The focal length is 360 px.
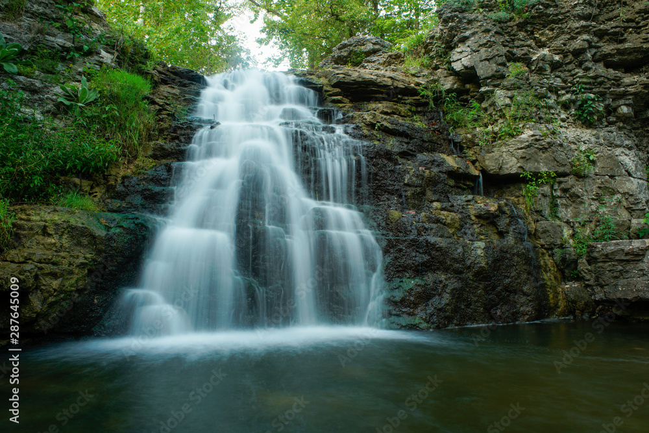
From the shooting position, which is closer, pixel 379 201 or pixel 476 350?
pixel 476 350

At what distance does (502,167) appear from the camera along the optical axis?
806cm

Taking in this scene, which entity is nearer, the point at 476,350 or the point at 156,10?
the point at 476,350

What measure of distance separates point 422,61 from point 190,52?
10.2 meters

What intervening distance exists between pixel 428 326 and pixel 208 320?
3.40 meters

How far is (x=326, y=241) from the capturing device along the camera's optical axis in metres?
6.07

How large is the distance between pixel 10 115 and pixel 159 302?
13.1ft

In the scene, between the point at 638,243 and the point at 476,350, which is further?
the point at 638,243

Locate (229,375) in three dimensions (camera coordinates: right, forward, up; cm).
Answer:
(-94, 354, -157)

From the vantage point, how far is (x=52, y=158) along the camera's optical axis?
562cm

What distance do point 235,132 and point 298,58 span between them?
43.7 feet

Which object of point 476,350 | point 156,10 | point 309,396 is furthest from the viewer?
point 156,10

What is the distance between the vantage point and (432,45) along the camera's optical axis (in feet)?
35.2

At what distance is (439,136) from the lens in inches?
361

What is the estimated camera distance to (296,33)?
56.3 feet

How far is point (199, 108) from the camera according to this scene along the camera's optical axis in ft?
30.5

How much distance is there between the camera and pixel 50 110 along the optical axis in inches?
253

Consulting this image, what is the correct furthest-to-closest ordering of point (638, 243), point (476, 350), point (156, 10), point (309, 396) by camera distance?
point (156, 10) > point (638, 243) > point (476, 350) > point (309, 396)

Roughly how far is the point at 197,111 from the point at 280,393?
7943mm

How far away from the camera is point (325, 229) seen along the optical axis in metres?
6.38

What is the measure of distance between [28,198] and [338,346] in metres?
5.06

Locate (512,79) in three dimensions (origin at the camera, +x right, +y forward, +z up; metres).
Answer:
(4.59, 8.76, 3.35)

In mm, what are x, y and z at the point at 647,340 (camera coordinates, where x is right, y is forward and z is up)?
(4630, 5141, -1778)
